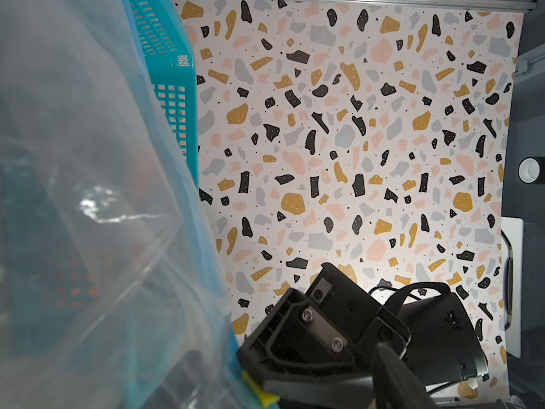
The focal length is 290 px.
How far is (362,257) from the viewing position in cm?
77.0

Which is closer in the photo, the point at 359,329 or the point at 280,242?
the point at 359,329

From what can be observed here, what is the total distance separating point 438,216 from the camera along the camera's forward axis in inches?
30.55

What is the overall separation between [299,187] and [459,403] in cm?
69.3

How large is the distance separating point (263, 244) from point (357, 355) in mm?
601

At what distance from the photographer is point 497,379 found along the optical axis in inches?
31.03

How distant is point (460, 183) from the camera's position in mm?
772

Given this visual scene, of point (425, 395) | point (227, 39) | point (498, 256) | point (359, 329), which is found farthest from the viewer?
point (498, 256)

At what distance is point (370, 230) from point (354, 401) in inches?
26.58

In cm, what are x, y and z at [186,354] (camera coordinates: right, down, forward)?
(-2.5, 4.1, 9.0)

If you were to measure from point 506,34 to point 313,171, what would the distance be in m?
0.612

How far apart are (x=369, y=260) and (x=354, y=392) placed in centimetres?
68.1

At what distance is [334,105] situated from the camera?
73.4 centimetres

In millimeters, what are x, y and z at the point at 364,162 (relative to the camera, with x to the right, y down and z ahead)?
(242, -101, 753)

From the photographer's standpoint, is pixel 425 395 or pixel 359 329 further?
pixel 359 329

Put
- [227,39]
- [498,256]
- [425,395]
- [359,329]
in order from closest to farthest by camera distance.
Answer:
1. [425,395]
2. [359,329]
3. [227,39]
4. [498,256]

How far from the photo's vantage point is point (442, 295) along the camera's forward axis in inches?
8.85

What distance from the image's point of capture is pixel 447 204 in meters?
0.775

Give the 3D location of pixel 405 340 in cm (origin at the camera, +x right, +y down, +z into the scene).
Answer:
(7.5, 7.1, 16.3)

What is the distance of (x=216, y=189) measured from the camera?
737mm

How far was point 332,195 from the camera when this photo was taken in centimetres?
75.6

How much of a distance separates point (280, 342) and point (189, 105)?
392 millimetres

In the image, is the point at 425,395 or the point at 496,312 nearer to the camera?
the point at 425,395
